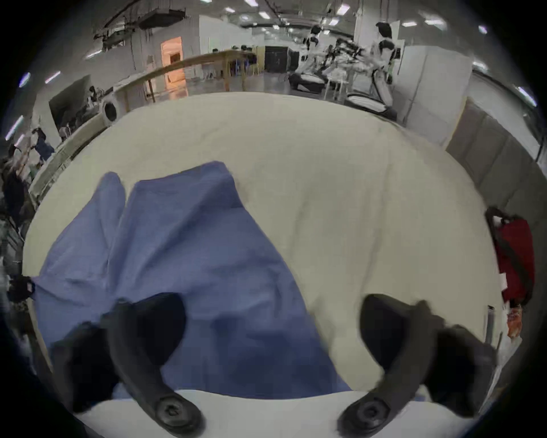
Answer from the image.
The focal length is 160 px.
Give me the range from the camera to the surface at <186, 109>. (Unit: cm)
=> 44.5
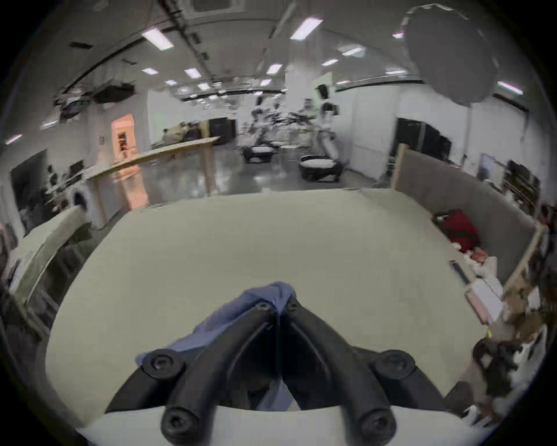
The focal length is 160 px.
Give me the range from the camera to the surface at <176, 206>. (Unit: cm)
=> 84.2
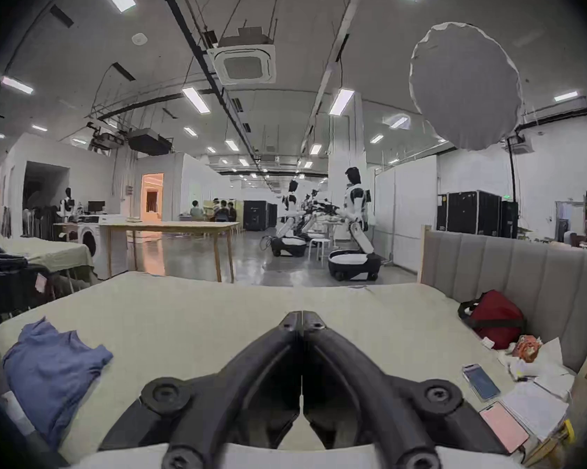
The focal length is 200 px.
Give me the range from the camera to the surface at <408, 142>. (Unit: cm)
=> 709.2
